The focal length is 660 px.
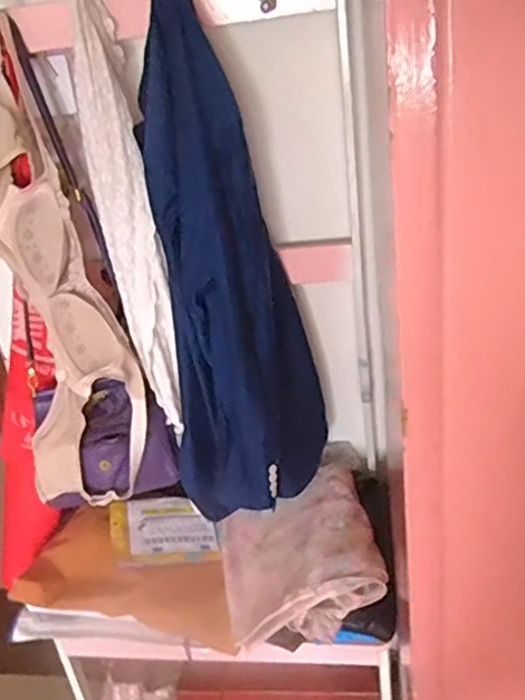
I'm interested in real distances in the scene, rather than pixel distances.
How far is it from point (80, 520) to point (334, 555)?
48.5 centimetres

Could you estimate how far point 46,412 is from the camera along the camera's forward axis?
107.4 cm

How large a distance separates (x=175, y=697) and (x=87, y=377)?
66.2cm

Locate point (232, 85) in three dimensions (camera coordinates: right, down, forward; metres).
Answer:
(-0.042, -0.377, 0.954)

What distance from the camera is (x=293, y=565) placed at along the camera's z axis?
990 millimetres

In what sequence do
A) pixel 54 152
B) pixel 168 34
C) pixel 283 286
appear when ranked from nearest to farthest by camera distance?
pixel 168 34 < pixel 54 152 < pixel 283 286

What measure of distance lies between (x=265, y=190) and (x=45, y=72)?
36.9 cm

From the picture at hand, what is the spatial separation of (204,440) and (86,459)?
18.9 centimetres

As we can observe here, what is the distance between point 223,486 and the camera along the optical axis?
1.044 m

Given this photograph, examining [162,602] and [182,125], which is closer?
[182,125]

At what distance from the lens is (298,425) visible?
3.576 ft

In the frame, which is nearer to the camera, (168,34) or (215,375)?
(168,34)

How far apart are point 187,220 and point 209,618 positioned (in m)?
0.634

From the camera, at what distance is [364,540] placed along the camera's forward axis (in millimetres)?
1050

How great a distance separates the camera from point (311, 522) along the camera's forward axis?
0.997 meters

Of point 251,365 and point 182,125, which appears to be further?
point 251,365

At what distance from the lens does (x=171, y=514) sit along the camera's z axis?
45.31 inches

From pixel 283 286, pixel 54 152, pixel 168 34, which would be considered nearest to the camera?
pixel 168 34

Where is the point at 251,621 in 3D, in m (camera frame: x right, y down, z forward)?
(-0.016, 0.417, 1.011)

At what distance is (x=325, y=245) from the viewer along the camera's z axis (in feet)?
3.412

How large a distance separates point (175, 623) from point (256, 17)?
0.908 m

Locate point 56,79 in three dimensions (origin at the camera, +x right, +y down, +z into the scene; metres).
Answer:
(-0.310, -0.406, 1.004)

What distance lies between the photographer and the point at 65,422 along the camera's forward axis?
104.7 centimetres
